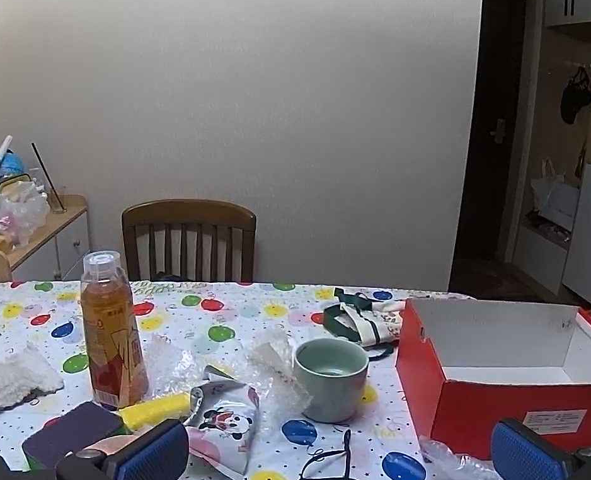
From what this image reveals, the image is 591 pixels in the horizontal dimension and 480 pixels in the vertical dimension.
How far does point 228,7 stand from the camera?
1302 mm

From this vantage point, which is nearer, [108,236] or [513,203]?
[108,236]

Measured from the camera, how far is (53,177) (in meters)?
1.374

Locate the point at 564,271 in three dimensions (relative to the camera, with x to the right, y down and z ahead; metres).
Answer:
(1.605, 0.145, 2.507)

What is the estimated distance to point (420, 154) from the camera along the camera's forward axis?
1.484 m

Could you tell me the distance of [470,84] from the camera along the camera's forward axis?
142.7 cm

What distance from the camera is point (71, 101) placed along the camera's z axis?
4.336 feet

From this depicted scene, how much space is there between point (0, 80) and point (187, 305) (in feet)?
3.713

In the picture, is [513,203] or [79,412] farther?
[513,203]

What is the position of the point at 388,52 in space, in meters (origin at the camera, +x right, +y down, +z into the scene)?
(0.275, -0.596, 1.382)

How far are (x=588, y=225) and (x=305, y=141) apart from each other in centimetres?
180.4

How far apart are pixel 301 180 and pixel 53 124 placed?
821 millimetres

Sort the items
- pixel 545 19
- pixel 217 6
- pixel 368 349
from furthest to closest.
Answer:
pixel 545 19 > pixel 217 6 > pixel 368 349

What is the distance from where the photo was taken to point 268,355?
22.06 inches

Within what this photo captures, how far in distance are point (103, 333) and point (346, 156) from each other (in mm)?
1114

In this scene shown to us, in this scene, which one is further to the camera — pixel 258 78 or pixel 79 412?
pixel 258 78

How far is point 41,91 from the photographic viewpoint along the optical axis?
4.255ft

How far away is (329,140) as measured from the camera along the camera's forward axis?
144.7 centimetres

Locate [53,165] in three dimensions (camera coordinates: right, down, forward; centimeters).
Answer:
(-77.6, -26.1, 136.8)

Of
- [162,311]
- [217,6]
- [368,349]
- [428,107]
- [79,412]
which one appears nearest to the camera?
[79,412]

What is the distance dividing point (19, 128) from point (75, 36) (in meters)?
0.340

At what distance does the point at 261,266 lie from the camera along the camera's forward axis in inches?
60.52

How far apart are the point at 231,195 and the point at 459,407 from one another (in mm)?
1154
